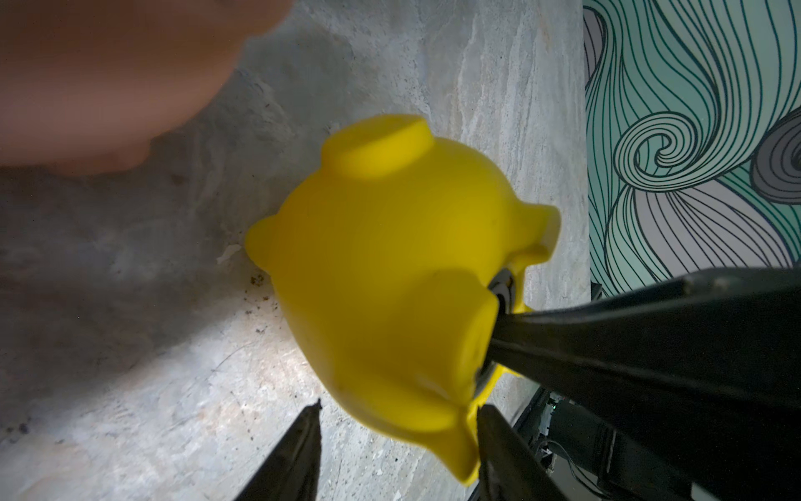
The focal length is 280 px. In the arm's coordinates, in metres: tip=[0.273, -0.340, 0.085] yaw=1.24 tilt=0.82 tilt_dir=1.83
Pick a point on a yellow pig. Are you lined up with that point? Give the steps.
Yellow pig: at (381, 269)
Where the gripper would land, going straight down: (394, 415)
Error right in the image ≈ -0.010 m
Error up in the image ≈ 0.047 m
Image right, in the arm's axes = (cos(yaw), sin(yaw)) = (cos(1.24), sin(1.24)) = (0.325, 0.946)
Image up, in the arm's axes = (-sin(yaw), cos(yaw)) = (-0.946, 0.325)
Move = error right * image right + error up * image up = -0.010 * (0.325, 0.946) + 0.047 * (-0.946, 0.325) = (-0.048, 0.006) m
Target = tip + move = (0.273, -0.340) + (-0.048, 0.006) = (0.225, -0.334) m
Distance to move = sqrt((-0.048)^2 + 0.006^2) = 0.048 m
Lined up (within 0.02 m)? 0.048 >= 0.02, so no
